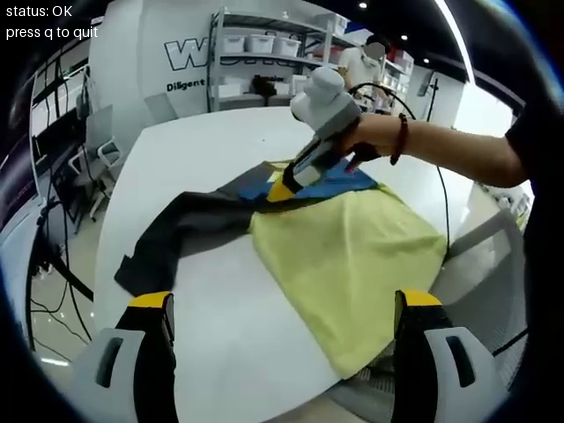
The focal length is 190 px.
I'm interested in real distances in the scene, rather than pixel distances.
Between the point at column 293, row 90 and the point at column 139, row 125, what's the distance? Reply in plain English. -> They're about 1924 mm apart.
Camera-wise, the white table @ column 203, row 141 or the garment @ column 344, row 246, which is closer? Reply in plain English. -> The garment is nearer the lens.
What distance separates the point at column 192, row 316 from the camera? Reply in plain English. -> The camera is 176 mm from the point at column 192, row 316.
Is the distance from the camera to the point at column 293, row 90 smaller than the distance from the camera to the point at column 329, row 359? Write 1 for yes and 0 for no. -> 0
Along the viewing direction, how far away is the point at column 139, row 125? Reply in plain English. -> Somewhere near 1294 mm.
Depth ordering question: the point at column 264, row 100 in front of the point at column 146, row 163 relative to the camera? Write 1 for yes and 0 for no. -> 0
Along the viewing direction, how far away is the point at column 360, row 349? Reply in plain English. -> Looks like 161 mm.
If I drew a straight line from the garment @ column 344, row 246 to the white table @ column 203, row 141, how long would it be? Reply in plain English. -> Around 550 mm.
